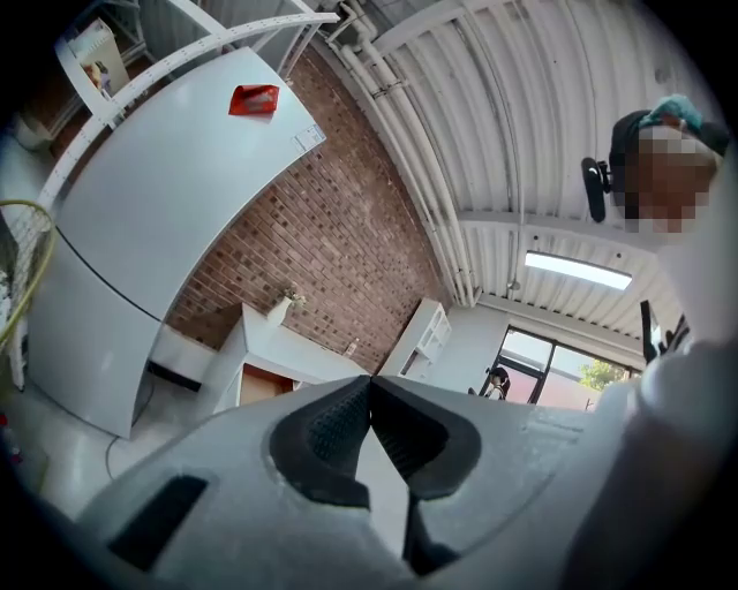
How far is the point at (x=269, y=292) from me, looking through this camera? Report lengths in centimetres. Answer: 112.4 cm.
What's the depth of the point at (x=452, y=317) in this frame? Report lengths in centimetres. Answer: 328.6 cm.
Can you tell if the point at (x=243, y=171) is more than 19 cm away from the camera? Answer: Yes.
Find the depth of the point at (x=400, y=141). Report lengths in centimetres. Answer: 123.3 cm.
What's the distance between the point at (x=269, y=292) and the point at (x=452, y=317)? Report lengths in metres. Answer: 3.244 m.
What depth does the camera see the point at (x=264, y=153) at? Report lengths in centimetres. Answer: 41.9 cm.
